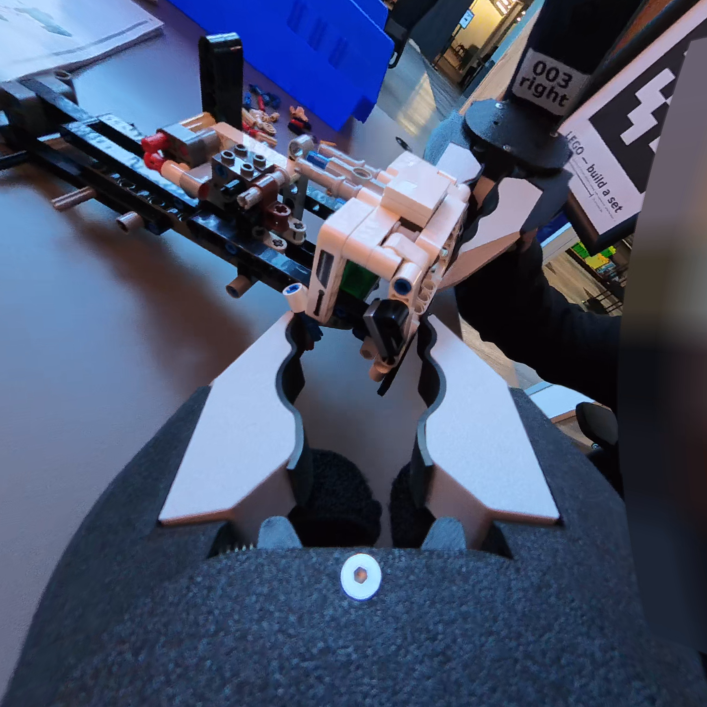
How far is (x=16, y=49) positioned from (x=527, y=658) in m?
0.32

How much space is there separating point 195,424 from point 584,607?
0.08 metres

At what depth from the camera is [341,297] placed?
11.8cm

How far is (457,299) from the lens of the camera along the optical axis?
0.36m

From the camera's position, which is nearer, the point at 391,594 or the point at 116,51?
the point at 391,594

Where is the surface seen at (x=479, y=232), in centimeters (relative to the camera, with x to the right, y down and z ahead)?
(6.9, -6.5, 17.2)

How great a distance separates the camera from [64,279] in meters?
0.14

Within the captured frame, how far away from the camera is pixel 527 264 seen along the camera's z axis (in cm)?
30.9

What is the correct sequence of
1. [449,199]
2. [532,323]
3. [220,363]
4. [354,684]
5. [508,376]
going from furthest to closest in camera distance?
[508,376], [532,323], [220,363], [449,199], [354,684]

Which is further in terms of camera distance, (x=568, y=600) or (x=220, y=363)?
(x=220, y=363)

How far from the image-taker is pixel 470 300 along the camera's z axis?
1.152ft

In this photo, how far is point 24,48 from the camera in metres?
0.18

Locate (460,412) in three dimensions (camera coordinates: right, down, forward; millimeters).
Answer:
(28, 15, 84)

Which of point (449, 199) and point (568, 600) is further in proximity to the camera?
point (449, 199)

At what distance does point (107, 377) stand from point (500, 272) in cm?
31.8

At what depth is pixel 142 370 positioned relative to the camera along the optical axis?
141mm

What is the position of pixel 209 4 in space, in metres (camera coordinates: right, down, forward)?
(-0.134, -0.329, 0.309)

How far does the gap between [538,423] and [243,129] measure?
310 mm

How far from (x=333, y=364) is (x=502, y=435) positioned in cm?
13.5

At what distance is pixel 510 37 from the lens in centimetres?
397.2

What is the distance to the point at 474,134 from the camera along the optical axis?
7.83 inches

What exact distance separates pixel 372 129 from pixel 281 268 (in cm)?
45.5

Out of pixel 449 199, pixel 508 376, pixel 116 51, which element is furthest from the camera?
pixel 508 376
